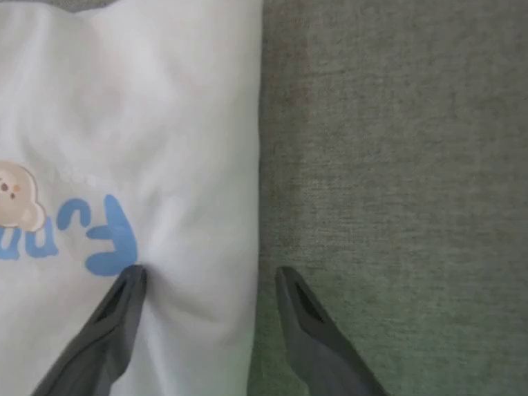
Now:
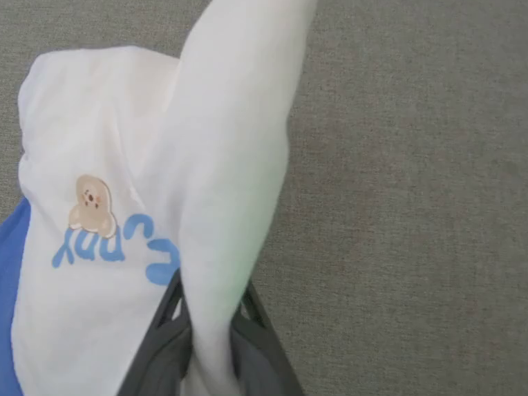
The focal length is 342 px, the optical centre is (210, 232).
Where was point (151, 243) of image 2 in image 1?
moved
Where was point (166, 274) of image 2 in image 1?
moved
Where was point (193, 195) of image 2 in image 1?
moved
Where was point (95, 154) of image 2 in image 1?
moved
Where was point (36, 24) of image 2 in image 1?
out of view
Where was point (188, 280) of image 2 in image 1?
moved
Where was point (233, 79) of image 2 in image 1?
moved
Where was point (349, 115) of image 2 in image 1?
out of view
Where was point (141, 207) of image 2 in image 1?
moved
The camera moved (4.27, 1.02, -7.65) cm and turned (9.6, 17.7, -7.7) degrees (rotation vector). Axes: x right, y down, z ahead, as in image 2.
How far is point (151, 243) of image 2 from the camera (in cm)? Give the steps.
In image 1: it moved, so can't triangulate
Depth by eye ≈ 9.9 cm
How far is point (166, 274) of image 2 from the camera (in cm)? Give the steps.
In image 1: it moved, so can't triangulate
Depth by eye ≈ 9.8 cm
